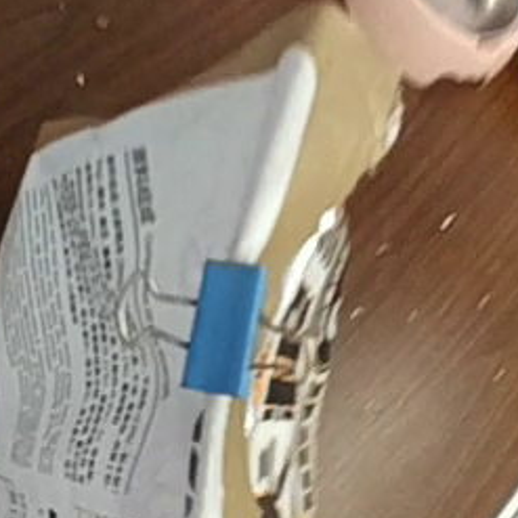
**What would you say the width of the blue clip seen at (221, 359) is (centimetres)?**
About 1.3 centimetres, judging by the image.

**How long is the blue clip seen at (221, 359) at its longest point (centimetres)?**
About 2.5 centimetres, I think.

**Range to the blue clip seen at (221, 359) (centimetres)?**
13.1 centimetres.

